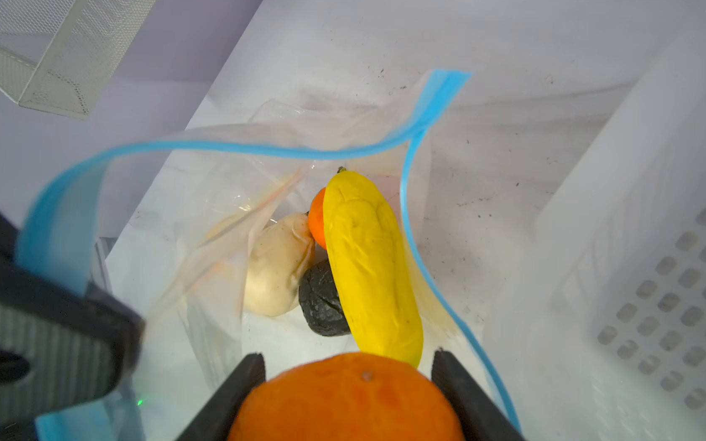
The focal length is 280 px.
line length the cream ball near column 274, row 267 to point column 618, row 427 (cm) = 22.6
line length point column 425, row 422 to point column 380, row 349 (cm) = 8.7
line length point column 541, row 80 to point column 33, row 261 (cm) = 28.7
line length point column 214, row 101 to point column 253, row 297 (cm) = 35.1
closer to camera (point column 33, row 261 vs point column 618, row 427) = point column 33, row 261
distance from camera to point column 214, row 101 (cm) = 44.2
range to point column 541, row 80 (cm) = 21.6
the cream ball near column 274, row 267 camera distance (cm) = 22.3
